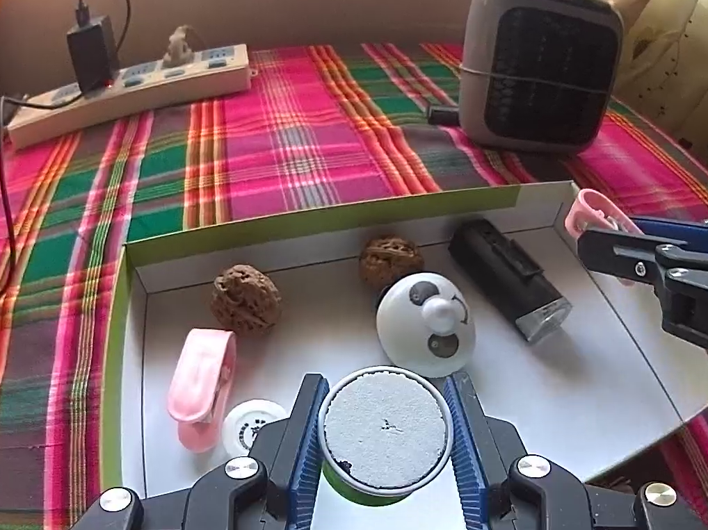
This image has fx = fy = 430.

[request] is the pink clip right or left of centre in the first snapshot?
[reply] right
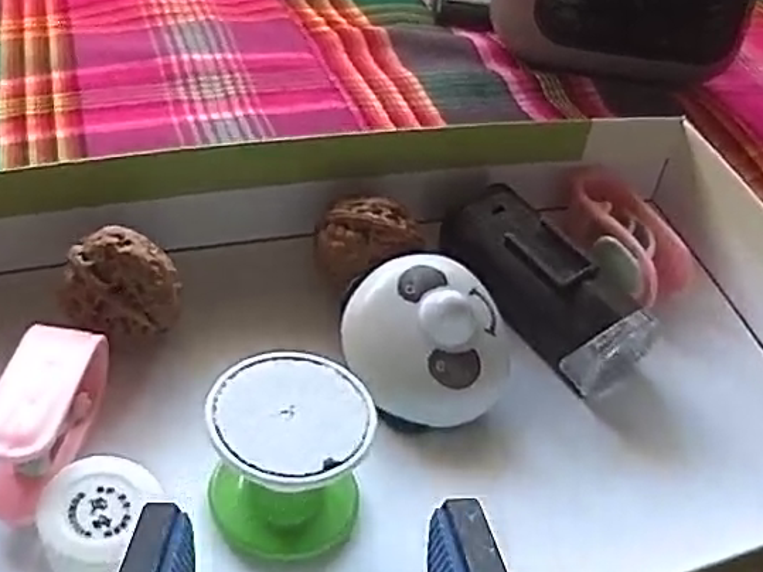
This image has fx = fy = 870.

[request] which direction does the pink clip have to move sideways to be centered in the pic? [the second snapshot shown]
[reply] right
